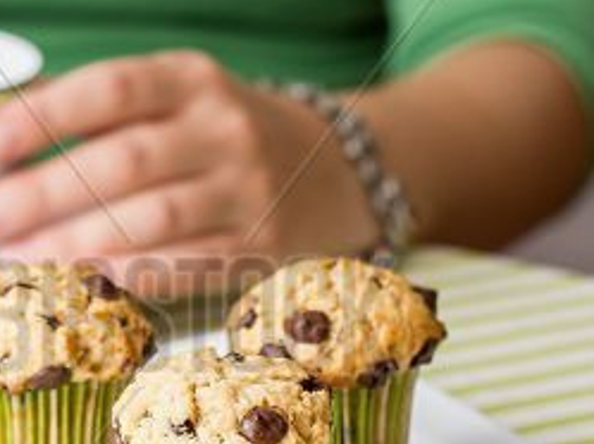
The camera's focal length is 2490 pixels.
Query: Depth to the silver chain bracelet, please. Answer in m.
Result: The camera is 0.813 m from the silver chain bracelet.
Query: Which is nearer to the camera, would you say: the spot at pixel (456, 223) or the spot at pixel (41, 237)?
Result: the spot at pixel (41, 237)
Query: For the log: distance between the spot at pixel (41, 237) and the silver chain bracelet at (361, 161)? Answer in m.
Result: Roughly 0.124 m.
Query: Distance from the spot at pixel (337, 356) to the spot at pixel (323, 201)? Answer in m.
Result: Somewhere around 0.178 m.
